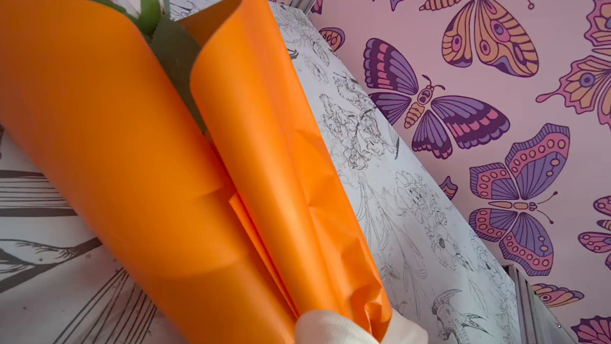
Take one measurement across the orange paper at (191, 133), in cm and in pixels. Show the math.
Physical span ≈ 13.5 cm
Edge pixels: (87, 223), (286, 52)
Span in pixels = √((286 - 87)² + (223 - 52)²) = 262 px
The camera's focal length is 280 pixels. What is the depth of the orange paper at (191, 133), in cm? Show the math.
Distance from the camera = focal length · physical span / span in pixels = 280 · 13.5 / 262 = 14.4 cm
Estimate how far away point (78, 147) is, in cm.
12.4
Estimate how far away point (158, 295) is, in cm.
14.1
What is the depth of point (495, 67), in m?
0.518
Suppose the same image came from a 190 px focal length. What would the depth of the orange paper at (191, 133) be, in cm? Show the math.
Distance from the camera = focal length · physical span / span in pixels = 190 · 13.5 / 262 = 9.8 cm
